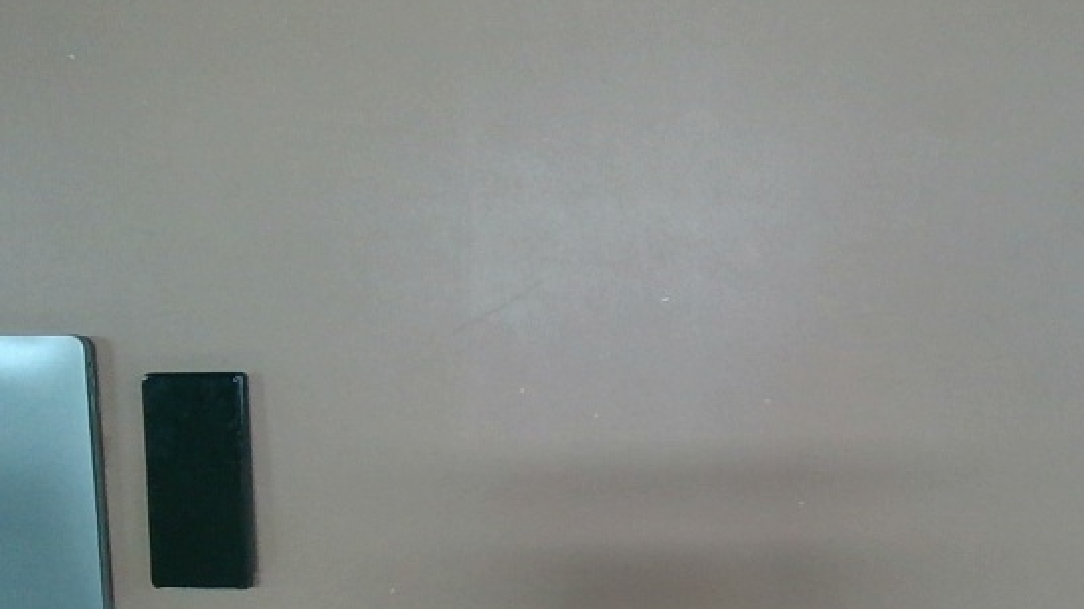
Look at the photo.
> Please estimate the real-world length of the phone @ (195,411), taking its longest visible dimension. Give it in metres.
It comes to about 0.154 m.
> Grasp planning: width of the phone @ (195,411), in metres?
Approximately 0.075 m.
